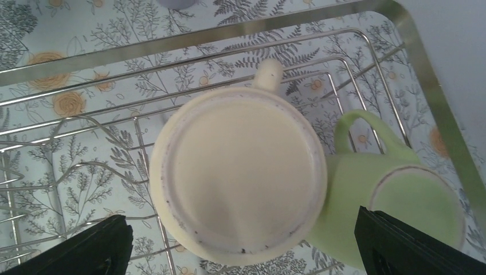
Prompt: Which way should a wrist camera swing, left or right, to re-center its view from the cream mug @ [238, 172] to the pale green cup?
Response: right

Prompt: If the gripper shifted slightly left, as seen from its camera, would its distance to the pale green cup become larger or smaller?
Response: larger

